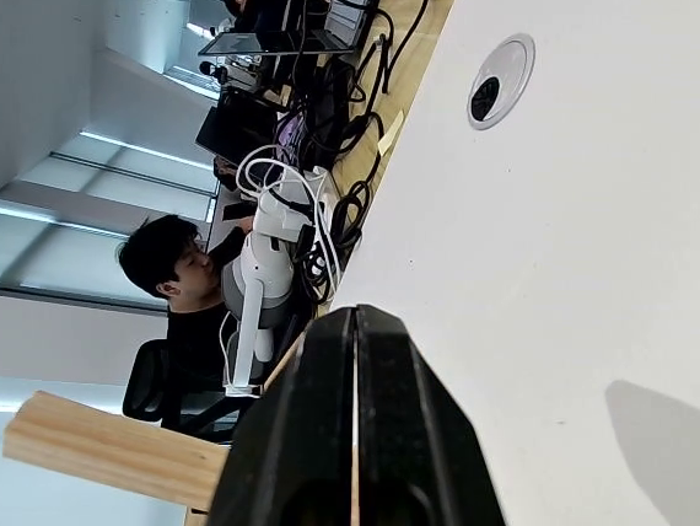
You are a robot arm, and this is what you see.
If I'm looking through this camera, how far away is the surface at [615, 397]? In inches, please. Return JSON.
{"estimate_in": 5.6}
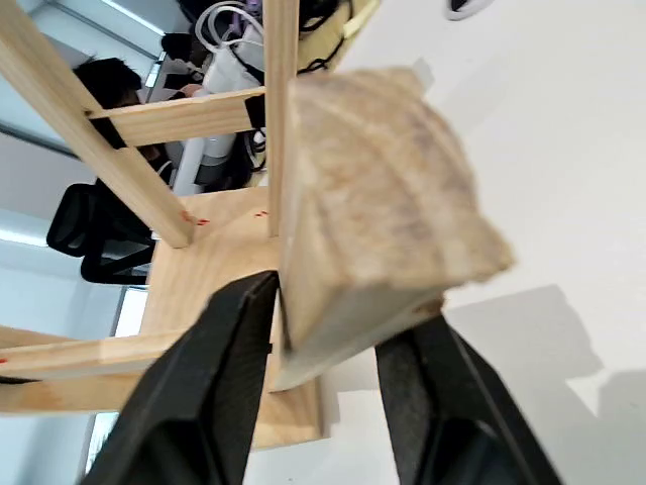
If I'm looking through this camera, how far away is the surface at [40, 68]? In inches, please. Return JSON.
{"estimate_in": 5.8}
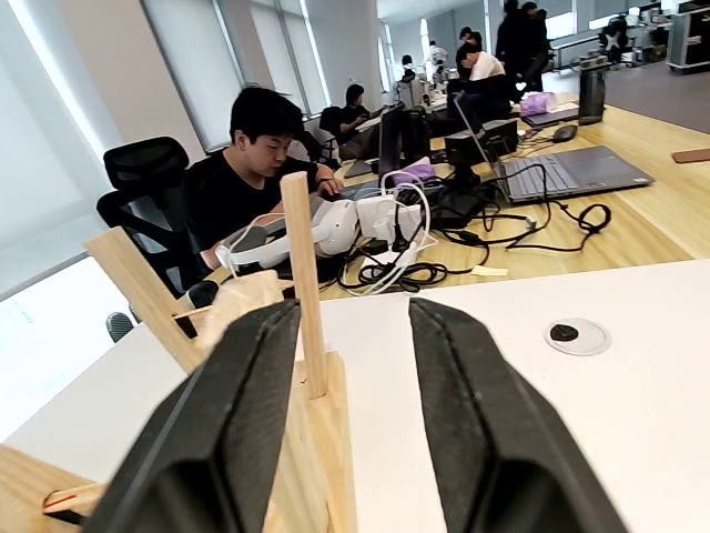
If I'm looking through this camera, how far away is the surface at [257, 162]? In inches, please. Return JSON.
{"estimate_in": 43.5}
